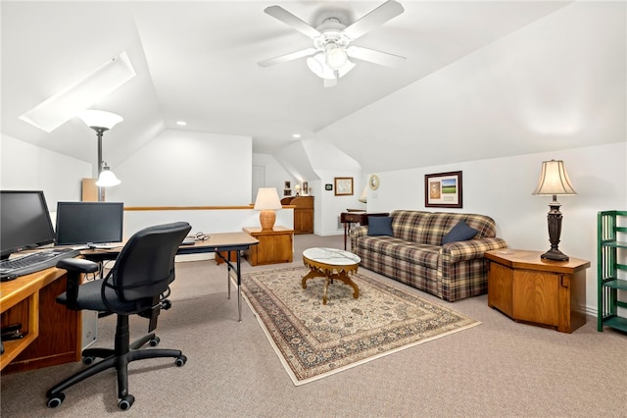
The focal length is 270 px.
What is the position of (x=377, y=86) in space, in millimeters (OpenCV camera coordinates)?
(780, -1482, 3330)

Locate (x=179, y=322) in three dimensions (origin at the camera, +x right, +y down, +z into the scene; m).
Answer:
(-1.22, 1.04, 2.51)

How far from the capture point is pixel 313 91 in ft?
11.4

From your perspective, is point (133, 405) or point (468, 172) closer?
point (133, 405)

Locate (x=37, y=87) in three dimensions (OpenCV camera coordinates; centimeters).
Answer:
(-189, -83, 188)

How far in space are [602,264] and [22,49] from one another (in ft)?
15.1

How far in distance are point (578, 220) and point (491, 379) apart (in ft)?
6.88

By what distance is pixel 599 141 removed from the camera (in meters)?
2.56

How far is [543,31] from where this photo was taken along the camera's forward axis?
2070 millimetres

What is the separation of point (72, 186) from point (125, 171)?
2.35 metres

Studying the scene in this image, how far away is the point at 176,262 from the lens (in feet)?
15.7

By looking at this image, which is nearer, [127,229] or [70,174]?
[70,174]

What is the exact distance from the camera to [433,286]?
10.3 ft

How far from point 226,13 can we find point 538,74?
8.57 ft

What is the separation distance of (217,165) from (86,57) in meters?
4.01

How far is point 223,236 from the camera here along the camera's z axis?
2.82 m

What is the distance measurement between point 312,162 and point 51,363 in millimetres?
6012

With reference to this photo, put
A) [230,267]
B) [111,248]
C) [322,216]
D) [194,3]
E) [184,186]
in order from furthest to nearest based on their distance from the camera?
[322,216] > [184,186] > [230,267] > [111,248] > [194,3]

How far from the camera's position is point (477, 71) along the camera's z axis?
8.77 feet

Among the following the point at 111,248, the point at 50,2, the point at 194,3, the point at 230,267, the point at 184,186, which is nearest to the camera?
the point at 50,2

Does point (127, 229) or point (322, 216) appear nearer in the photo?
point (127, 229)

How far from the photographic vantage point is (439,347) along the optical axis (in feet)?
6.77

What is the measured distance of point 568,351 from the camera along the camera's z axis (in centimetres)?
201
